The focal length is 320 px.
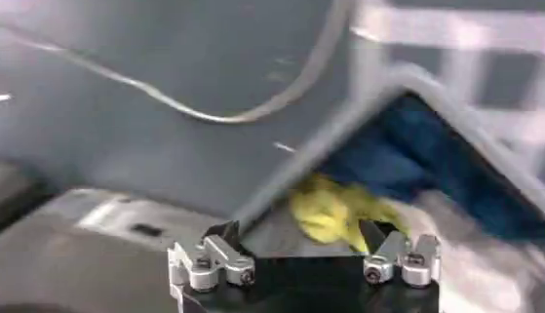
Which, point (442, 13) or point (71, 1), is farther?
point (71, 1)

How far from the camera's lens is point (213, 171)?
0.642 meters

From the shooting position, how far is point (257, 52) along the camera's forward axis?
488 millimetres

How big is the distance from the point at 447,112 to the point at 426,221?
0.265m

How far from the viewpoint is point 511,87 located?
1.265 feet

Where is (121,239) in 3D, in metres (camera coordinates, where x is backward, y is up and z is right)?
(-0.643, -0.162, -0.295)

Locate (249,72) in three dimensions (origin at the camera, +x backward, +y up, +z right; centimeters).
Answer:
(-51.1, 13.3, -3.6)

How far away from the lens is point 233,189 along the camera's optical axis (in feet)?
2.128

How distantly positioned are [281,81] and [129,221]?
0.441 meters

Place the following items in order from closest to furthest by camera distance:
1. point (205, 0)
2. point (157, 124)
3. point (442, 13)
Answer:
point (442, 13), point (205, 0), point (157, 124)

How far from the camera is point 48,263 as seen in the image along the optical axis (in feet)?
1.974

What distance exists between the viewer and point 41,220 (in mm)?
702

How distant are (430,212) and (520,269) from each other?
13.3cm

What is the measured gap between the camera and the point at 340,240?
43.2 cm

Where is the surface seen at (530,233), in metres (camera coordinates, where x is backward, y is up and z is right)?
(-0.382, -0.096, 0.321)

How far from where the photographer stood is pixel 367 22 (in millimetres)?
413

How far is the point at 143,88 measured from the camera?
23.66 inches

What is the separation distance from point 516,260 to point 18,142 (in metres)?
1.056

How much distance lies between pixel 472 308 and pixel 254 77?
0.462m

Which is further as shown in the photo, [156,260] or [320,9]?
[156,260]

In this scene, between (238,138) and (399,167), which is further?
(238,138)

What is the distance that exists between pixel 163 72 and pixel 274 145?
0.232 metres

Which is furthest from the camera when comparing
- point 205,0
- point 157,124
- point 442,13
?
point 157,124
